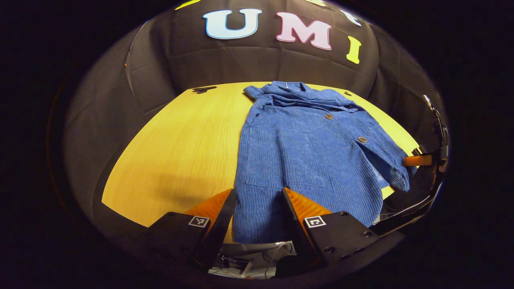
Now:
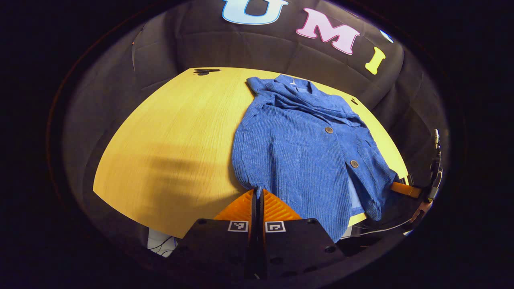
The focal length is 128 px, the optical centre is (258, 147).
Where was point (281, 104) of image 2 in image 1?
[280, 103]
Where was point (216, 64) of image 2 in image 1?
[212, 82]
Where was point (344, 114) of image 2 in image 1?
[340, 102]
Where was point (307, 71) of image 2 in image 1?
[297, 75]
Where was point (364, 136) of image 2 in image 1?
[365, 118]
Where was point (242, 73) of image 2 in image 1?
[238, 86]
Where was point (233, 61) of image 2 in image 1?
[227, 77]
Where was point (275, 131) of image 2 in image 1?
[279, 125]
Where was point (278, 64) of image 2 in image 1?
[269, 73]
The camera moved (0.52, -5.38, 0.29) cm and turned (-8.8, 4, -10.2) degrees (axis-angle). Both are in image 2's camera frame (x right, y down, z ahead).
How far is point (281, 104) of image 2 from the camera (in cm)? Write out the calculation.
Match in image 1: (280, 103)
Lens distortion: too large to triangulate
Depth ≈ 33.3 cm
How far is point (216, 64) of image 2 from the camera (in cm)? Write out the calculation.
Match in image 1: (212, 82)
Lens distortion: too large to triangulate
Depth ≈ 51.7 cm
